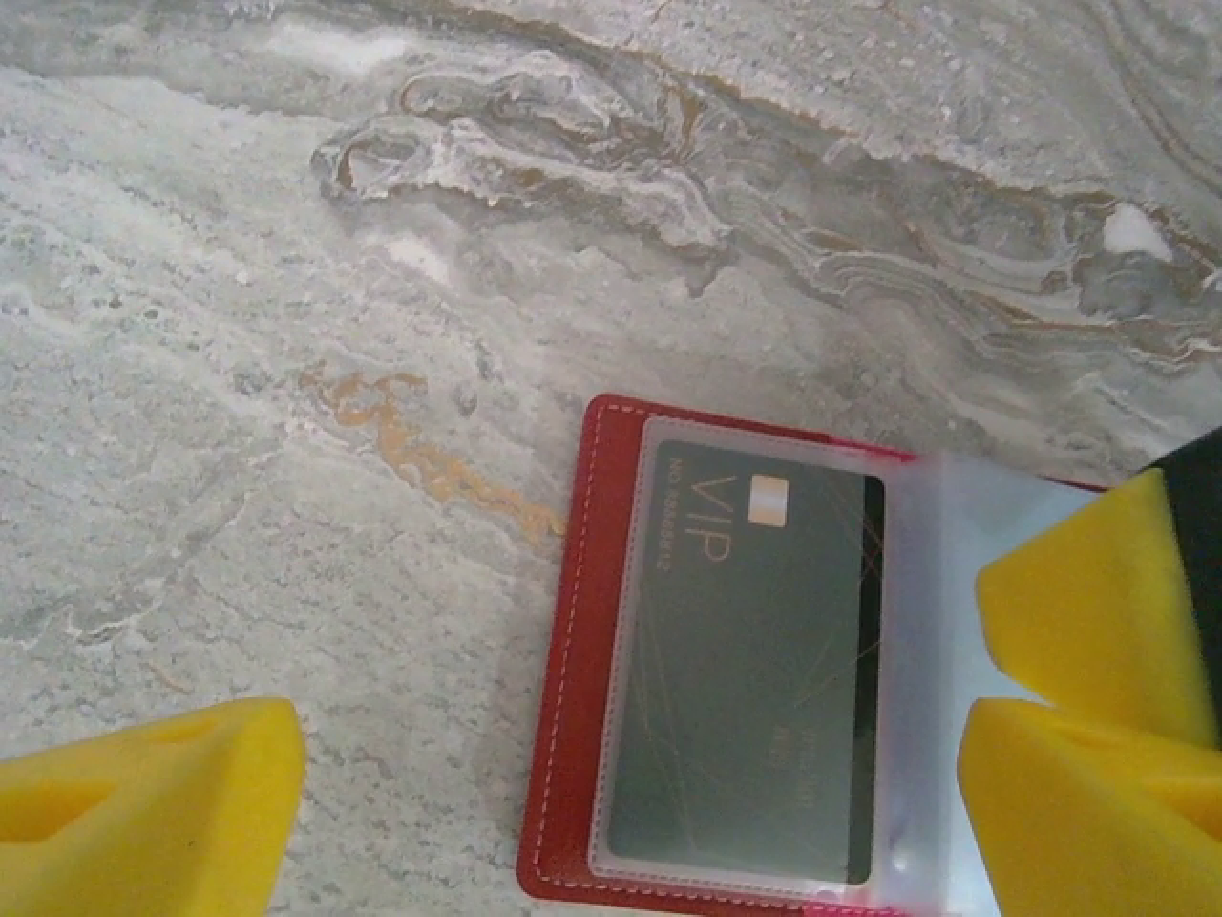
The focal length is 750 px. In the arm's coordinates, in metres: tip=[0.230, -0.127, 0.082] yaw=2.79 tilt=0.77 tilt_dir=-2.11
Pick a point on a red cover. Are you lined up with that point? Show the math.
Red cover: at (554, 868)
Going straight down, the gripper lands at: (578, 725)
Error right in the image: about -0.004 m
Error up in the image: about -0.027 m
Image right, in the arm's axes = (cos(yaw), sin(yaw)) = (cos(2.79), sin(2.79)) = (-0.939, 0.344)
Image up, in the arm's axes = (-sin(yaw), cos(yaw)) = (-0.344, -0.939)
Move = error right * image right + error up * image up = -0.004 * (-0.939, 0.344) + (-0.027) * (-0.344, -0.939) = (0.013, 0.024) m
Target = tip + move = (0.230, -0.127) + (0.013, 0.024) = (0.243, -0.103) m
Length of the move = sqrt(0.013^2 + 0.024^2) = 0.027 m
Lined up (within 0.02 m)? 0.027 >= 0.02, so no
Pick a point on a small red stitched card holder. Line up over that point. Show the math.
Small red stitched card holder: at (745, 753)
Going straight down, the gripper lands at: (578, 725)
Error right in the image: about 0.034 m
Error up in the image: about -0.007 m
Image right, in the arm's axes = (cos(yaw), sin(yaw)) = (cos(2.79), sin(2.79)) = (-0.939, 0.344)
Image up, in the arm's axes = (-sin(yaw), cos(yaw)) = (-0.344, -0.939)
Move = error right * image right + error up * image up = 0.034 * (-0.939, 0.344) + (-0.007) * (-0.344, -0.939) = (-0.030, 0.018) m
Target = tip + move = (0.230, -0.127) + (-0.030, 0.018) = (0.200, -0.109) m
Length of the move = sqrt((-0.030)^2 + 0.018^2) = 0.035 m
Lined up before moving (within 0.02 m)? 0.035 >= 0.02, so no
